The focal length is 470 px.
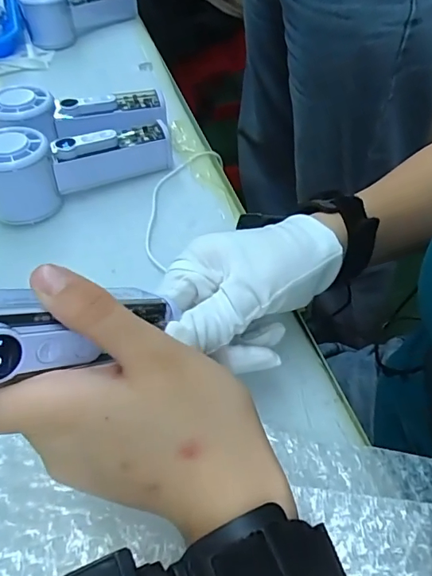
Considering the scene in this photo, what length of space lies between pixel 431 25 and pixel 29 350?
20.42 inches

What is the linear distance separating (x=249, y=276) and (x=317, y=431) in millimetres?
93

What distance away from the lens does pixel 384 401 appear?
0.440 metres

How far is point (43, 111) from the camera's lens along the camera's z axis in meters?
0.398

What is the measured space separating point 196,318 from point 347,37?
0.417m

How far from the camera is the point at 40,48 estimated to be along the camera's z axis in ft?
1.967

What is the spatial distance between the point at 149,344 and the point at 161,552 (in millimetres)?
93

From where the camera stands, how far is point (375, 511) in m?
0.207

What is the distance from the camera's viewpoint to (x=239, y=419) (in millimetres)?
171

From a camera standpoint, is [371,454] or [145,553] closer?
[145,553]

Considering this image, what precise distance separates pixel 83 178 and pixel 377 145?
0.384m

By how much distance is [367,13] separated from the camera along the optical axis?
468 mm

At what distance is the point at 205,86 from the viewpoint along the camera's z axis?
1537 mm

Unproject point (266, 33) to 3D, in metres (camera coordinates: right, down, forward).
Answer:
(0.074, -0.370, 0.668)

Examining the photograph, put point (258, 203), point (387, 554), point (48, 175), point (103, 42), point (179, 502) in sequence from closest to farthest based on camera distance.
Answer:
point (179, 502) → point (387, 554) → point (48, 175) → point (103, 42) → point (258, 203)

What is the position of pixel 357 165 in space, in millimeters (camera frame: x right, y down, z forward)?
(186, -160, 606)

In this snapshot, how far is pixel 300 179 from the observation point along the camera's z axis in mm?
672

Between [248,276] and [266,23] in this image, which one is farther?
[266,23]

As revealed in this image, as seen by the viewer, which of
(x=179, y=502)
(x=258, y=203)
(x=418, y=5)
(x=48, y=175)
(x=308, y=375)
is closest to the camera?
(x=179, y=502)

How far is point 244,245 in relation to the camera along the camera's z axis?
0.243m

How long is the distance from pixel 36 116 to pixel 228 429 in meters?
0.335

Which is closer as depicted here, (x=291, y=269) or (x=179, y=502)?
(x=179, y=502)

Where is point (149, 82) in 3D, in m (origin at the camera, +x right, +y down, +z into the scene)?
(-0.077, -0.242, 0.545)
